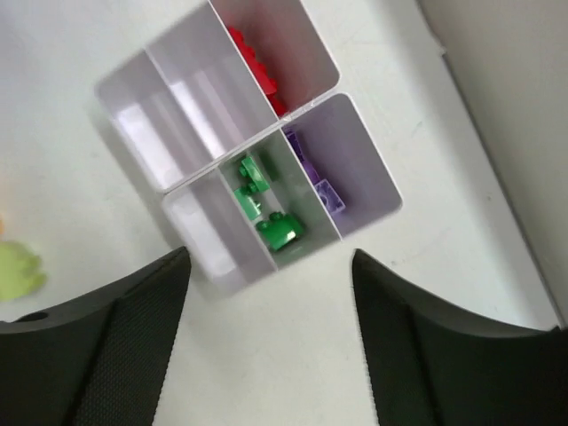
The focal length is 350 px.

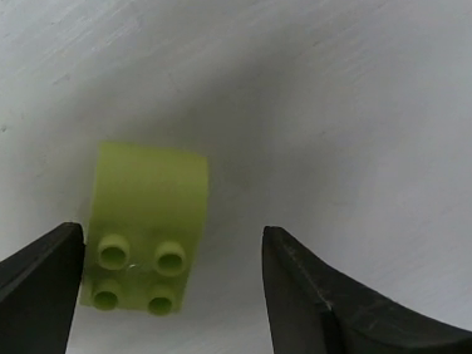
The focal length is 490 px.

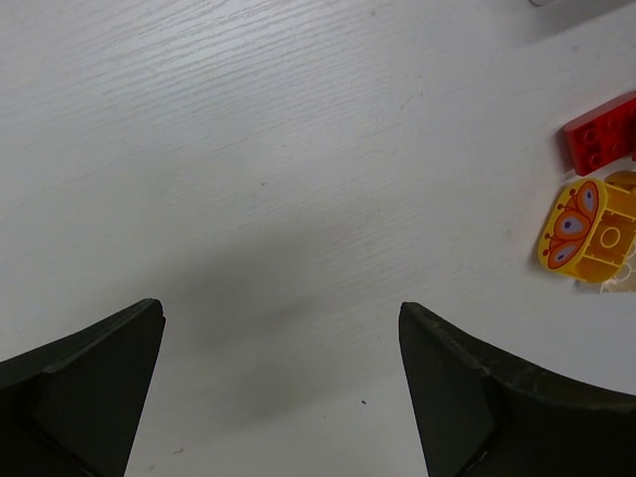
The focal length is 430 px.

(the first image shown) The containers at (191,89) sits 24.7 cm from the gripper's fingertips.
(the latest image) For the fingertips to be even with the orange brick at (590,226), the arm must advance 10.1 cm.
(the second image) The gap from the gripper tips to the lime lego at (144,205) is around 2.3 cm.
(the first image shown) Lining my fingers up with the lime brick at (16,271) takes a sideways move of 20.8 cm to the left.
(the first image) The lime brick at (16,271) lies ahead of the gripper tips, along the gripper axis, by 5.7 cm.
